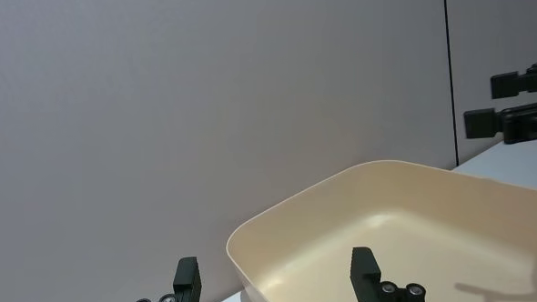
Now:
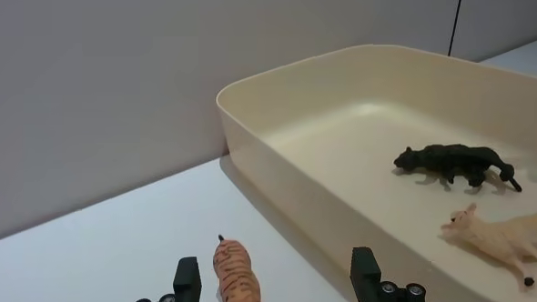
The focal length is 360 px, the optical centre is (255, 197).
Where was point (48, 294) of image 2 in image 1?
out of view
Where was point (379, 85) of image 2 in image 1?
[387, 195]
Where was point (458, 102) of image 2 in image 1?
[465, 209]
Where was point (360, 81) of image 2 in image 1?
[367, 194]
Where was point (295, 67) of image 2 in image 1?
[297, 198]
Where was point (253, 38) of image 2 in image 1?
[253, 182]
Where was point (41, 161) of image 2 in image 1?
out of view
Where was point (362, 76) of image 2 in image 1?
[368, 189]
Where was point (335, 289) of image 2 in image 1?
out of view
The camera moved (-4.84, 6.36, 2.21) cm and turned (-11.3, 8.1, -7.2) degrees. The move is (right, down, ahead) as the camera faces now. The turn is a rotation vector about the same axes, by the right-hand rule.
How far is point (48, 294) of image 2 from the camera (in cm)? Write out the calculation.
Match in image 1: out of view, so can't triangulate
Estimated depth ≈ 26.8 cm
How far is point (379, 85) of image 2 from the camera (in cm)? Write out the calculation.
Match in image 1: (387, 195)
Lens distortion: small
Without the rotation = (387, 195) rotated by (11.3, -8.1, 7.2) degrees = (337, 138)
Disparity in y = 138 − 85 = 53 px
Pixels from centre = 138 − 197 = -59 px
Depth = (focal length × move down − pixels from centre × move ahead) ÷ disparity = (360 × 6.36 − (-59) × 2.21) ÷ 53 = (2289.6 − (-130.39)) ÷ 53 = 2419.99 ÷ 53 = 45.7 cm
